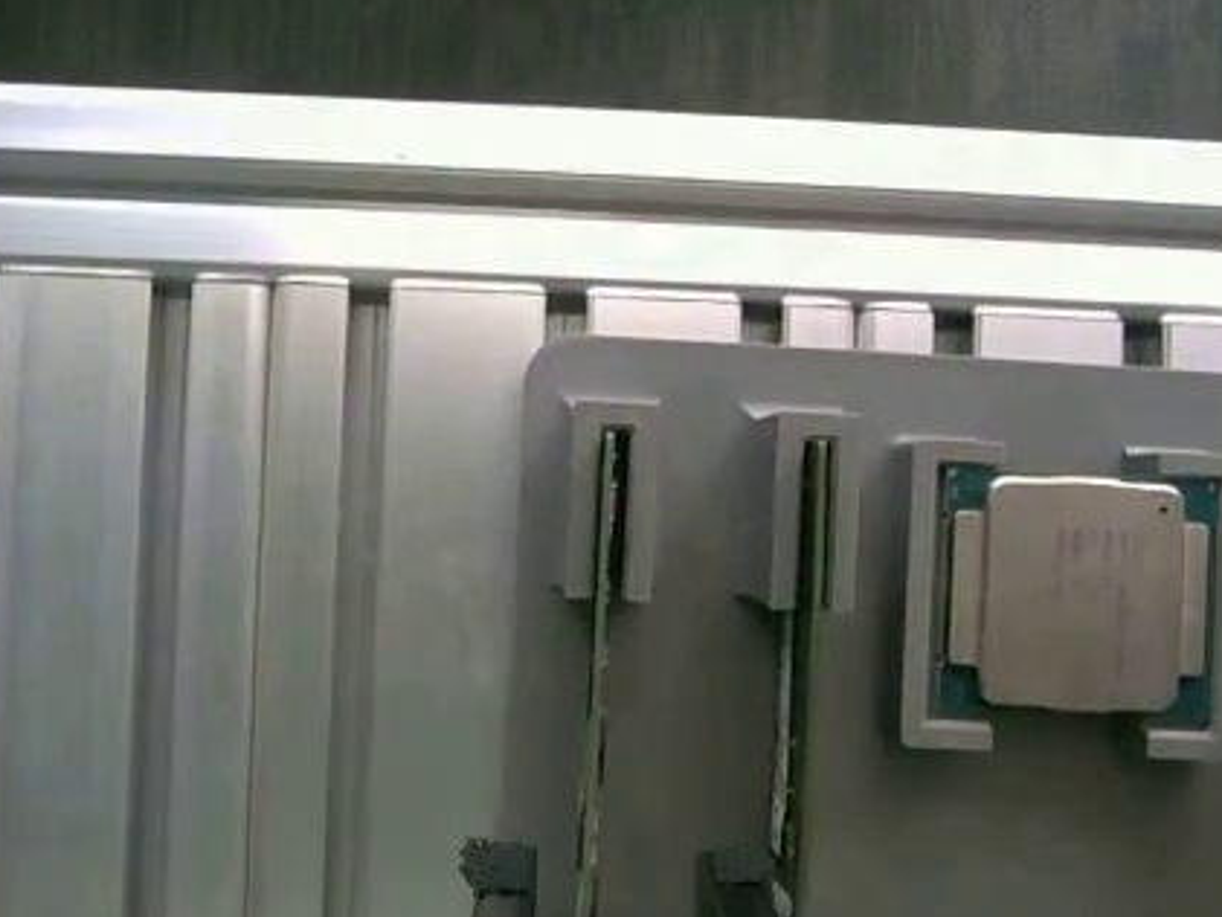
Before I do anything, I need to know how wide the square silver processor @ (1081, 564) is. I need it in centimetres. Around 3.8cm, I'd say.
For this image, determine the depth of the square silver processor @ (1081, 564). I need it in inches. 8.3in, roughly.
